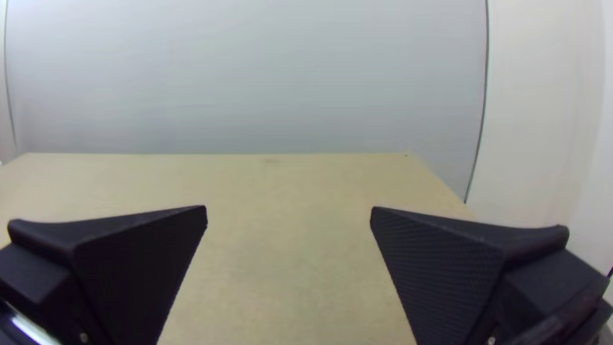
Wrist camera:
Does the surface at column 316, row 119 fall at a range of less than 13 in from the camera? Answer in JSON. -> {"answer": false}
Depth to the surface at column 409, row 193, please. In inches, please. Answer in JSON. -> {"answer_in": 15.9}
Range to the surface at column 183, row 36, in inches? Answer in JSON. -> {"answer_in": 21.9}
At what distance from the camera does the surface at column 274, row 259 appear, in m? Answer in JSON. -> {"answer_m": 0.277}
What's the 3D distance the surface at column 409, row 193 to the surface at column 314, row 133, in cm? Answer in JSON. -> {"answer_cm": 33.7}
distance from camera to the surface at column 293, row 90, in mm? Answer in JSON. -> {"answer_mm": 629}
